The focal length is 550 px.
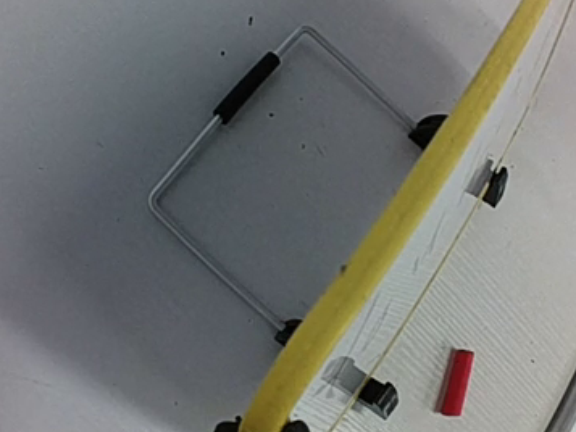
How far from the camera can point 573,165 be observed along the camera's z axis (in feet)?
1.33

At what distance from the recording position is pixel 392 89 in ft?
1.15

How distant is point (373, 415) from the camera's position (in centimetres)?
29.6

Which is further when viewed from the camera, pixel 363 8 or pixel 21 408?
pixel 363 8

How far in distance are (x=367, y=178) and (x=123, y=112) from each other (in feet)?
0.48

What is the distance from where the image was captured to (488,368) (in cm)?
33.1

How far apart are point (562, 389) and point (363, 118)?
0.24 metres

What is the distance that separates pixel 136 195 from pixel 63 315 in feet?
0.23

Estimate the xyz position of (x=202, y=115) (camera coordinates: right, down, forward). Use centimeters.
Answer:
(-4.7, -5.6, 29.9)

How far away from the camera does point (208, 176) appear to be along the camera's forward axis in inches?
11.52

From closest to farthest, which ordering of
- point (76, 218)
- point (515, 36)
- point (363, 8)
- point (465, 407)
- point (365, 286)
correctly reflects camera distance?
1. point (365, 286)
2. point (515, 36)
3. point (76, 218)
4. point (465, 407)
5. point (363, 8)

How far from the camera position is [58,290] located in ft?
0.82

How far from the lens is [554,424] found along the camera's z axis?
0.34m

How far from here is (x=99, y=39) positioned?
0.938 ft

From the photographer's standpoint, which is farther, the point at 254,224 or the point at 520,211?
the point at 520,211

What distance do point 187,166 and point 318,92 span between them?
0.316 feet

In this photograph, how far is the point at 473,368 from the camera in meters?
0.33

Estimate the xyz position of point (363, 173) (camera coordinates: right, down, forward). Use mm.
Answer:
(46, -25, 328)

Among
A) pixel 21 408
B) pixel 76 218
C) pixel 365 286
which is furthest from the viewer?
pixel 76 218

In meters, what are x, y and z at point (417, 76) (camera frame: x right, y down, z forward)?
(0.089, -0.095, 0.362)

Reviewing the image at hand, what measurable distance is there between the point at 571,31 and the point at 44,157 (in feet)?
1.51

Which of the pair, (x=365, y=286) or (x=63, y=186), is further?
(x=63, y=186)

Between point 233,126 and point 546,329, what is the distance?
0.840ft
